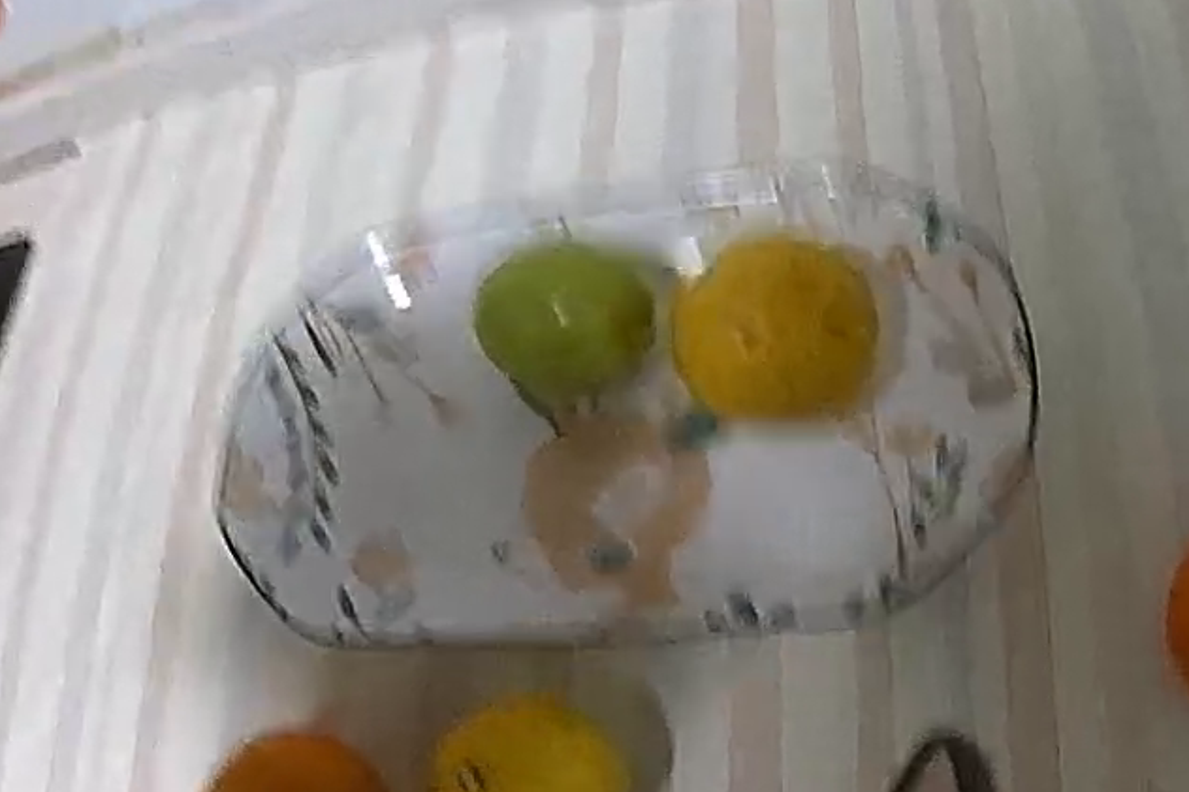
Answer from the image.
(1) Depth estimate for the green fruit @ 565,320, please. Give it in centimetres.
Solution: 34.4 centimetres
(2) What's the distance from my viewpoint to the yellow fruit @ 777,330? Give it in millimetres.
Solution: 321 millimetres
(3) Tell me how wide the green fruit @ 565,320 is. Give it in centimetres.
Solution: 5.7 centimetres
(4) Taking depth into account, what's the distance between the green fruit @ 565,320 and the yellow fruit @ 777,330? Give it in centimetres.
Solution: 6.8 centimetres
